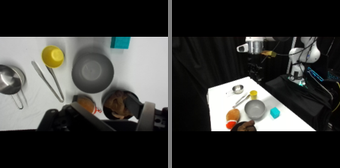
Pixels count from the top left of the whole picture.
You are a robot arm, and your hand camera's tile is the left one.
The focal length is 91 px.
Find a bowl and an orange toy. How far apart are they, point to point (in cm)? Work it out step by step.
Bowl: at (92, 72), depth ≈ 42.2 cm
Orange toy: at (87, 104), depth ≈ 41.8 cm
Gap in the image plane ≈ 15.2 cm
Depth gap = 42.2 − 41.8 = 0.4 cm
Total distance = √(gap in the image plane² + depth gap²) = √(15.2² + 0.4²) = 15.2 cm
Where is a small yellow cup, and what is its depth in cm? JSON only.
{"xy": [53, 56], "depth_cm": 39.4}
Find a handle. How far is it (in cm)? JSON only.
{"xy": [17, 101], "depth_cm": 46.9}
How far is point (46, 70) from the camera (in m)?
0.417
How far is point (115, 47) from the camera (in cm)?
34.6
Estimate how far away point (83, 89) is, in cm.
41.3
